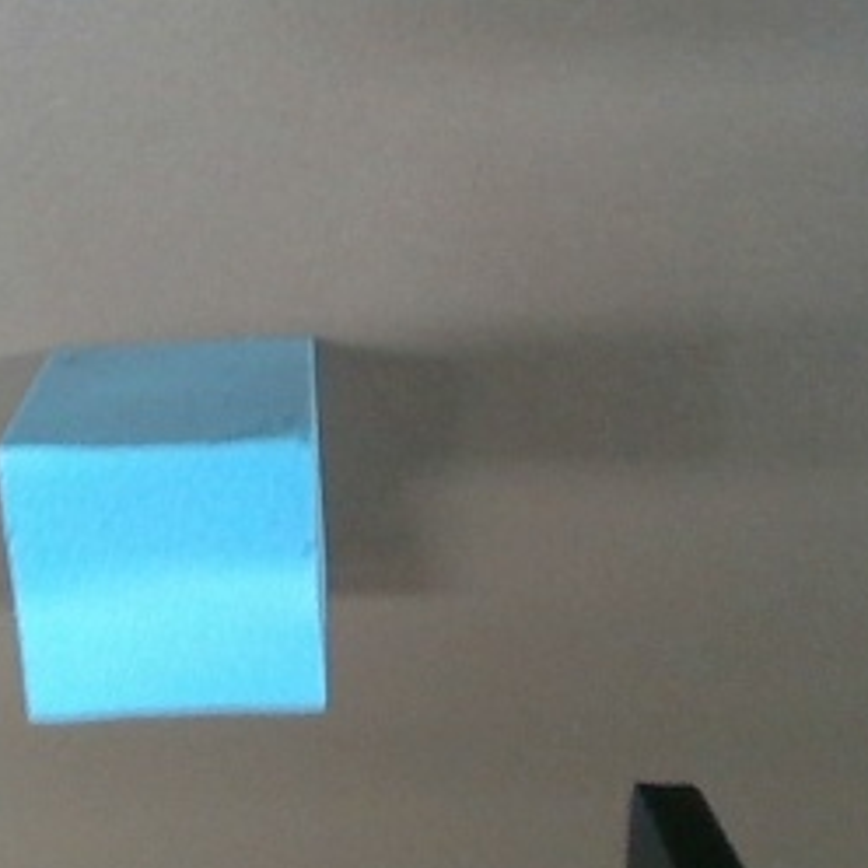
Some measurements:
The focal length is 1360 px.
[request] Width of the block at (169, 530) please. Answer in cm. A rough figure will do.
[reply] Roughly 6 cm.
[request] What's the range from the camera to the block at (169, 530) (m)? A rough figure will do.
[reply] Estimated at 0.25 m.
